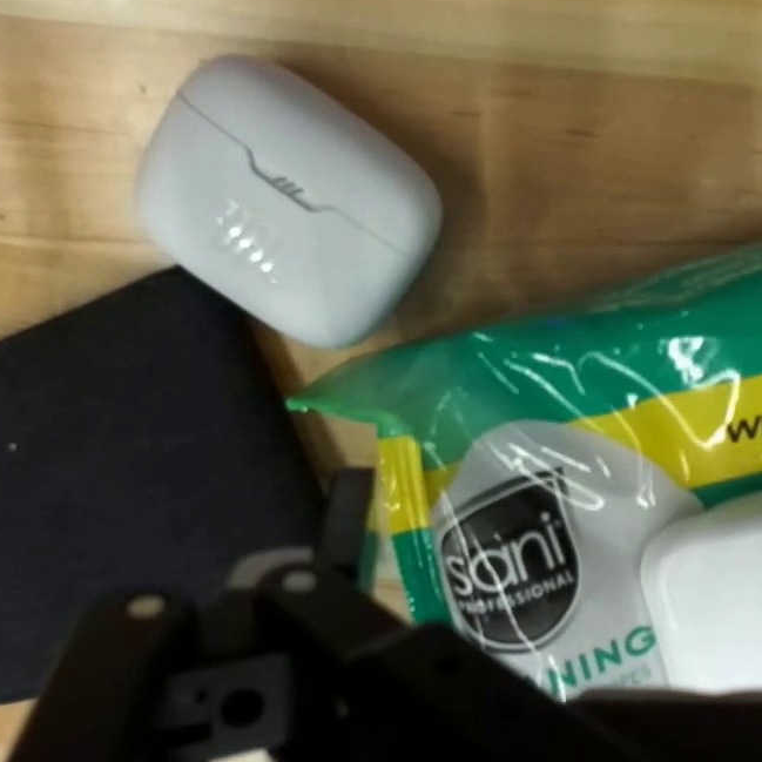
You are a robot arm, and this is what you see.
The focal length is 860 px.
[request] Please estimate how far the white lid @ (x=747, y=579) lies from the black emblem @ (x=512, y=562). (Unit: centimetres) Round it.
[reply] approximately 4 cm
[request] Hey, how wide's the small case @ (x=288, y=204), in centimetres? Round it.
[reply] approximately 6 cm
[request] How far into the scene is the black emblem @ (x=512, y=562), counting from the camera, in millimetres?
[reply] approximately 161 mm
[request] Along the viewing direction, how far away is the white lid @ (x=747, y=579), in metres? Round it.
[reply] approximately 0.16 m
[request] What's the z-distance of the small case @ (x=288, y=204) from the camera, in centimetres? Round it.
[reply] approximately 18 cm
